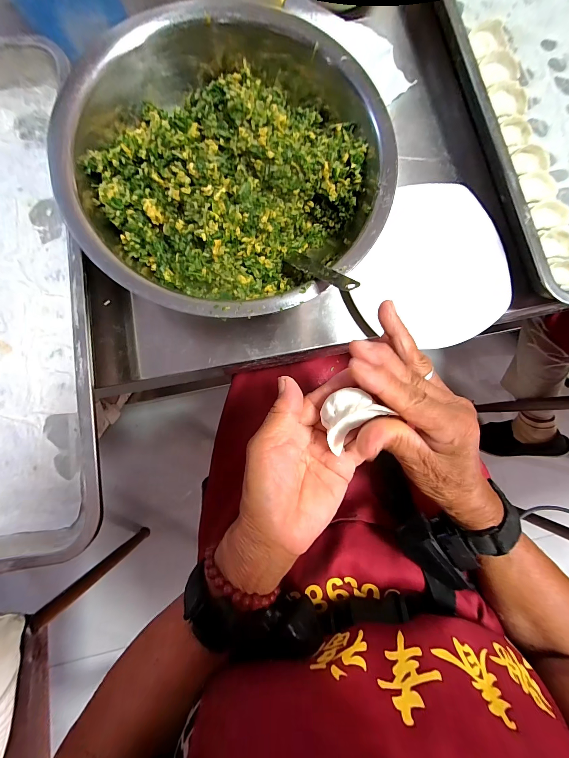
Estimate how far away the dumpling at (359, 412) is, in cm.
22.4
